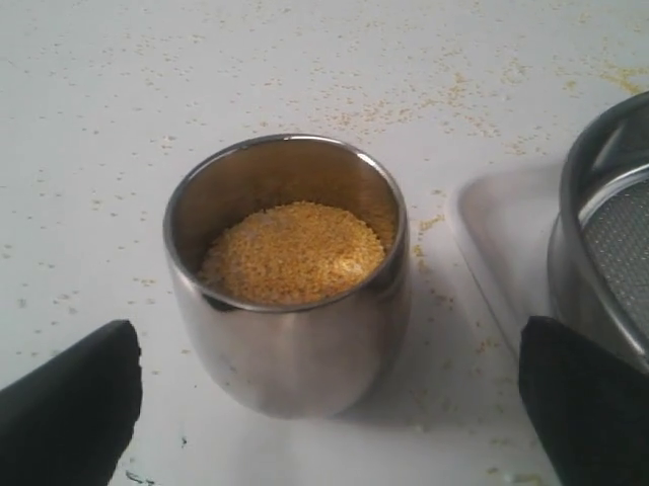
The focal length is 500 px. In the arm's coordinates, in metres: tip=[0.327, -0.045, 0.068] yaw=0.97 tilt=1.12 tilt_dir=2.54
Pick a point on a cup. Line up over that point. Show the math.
Cup: pixel (291, 361)
Where the gripper would land: (328, 400)
Offset right in the image: about -0.010 m
Offset up in the image: about 0.003 m
Image right, in the arm's axes = (cos(yaw), sin(yaw)) = (cos(0.97), sin(0.97)) = (0.565, 0.825)
Image up, in the arm's axes = (-sin(yaw), cos(yaw)) = (-0.825, 0.565)
Move = offset right * image right + offset up * image up = -0.010 * (0.565, 0.825) + 0.003 * (-0.825, 0.565) = (-0.008, -0.007) m
New position = tip + move = (0.327, -0.045) + (-0.008, -0.007) = (0.319, -0.052) m
Length of the move = sqrt((-0.008)^2 + (-0.007)^2) = 0.011 m
Lined up before the move (within 0.02 m)? 0.011 < 0.02, so yes
